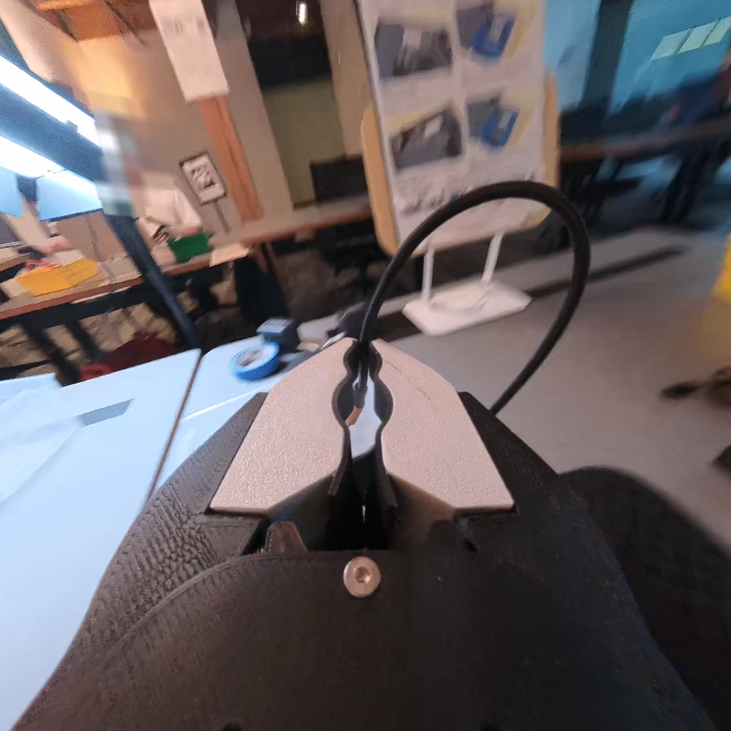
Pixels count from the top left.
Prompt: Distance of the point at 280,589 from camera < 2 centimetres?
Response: Nope

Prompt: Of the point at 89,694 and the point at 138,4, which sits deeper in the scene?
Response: The point at 138,4

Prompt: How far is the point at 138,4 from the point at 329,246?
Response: 533.7 centimetres

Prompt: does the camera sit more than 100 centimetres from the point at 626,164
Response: Yep

